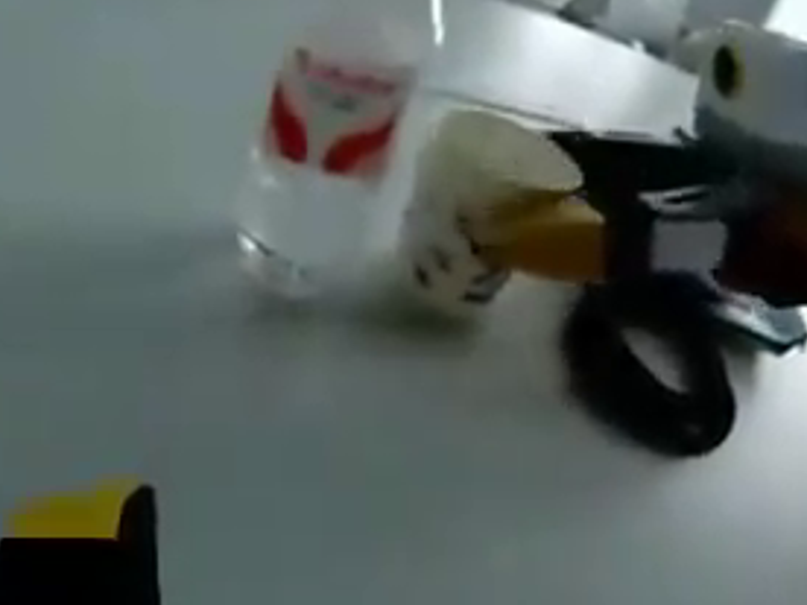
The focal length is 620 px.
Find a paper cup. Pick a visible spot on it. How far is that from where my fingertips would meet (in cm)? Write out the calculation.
Where the fingertips would meet: at (471, 467), depth ≈ 12.4 cm
Paper cup: at (486, 168), depth ≈ 25.7 cm
Ahead = object depth − fingertip depth = 25.7 − 12.4 = 13.3 cm
Right of the fingertips ≈ 0.4 cm
Down from the fingertips ≈ -7.6 cm
Straight-line distance = √(ahead² + right² + down²) = √(13.3² + 0.4² + (-7.6)²) = 15.3 cm
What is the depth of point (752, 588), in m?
0.211
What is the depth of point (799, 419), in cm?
33.6
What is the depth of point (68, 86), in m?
0.312
